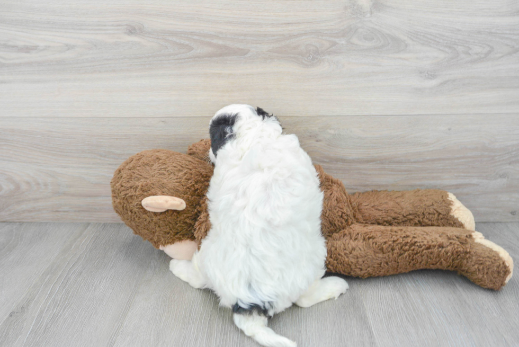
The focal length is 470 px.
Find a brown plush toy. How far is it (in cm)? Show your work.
Pixel: (346, 222)
Endpoints: (111, 184), (511, 260)
Size in the image = √((511 - 111)² + (260 - 184)²) = 407 px
Physical size ≈ 52.0 cm
Distance from the camera = focal length × physical size / size in the image = 470 × 52.0 / 407 = 60.0 cm
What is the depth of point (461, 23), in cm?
62.4
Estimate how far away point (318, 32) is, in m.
0.629
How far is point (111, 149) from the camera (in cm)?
70.3
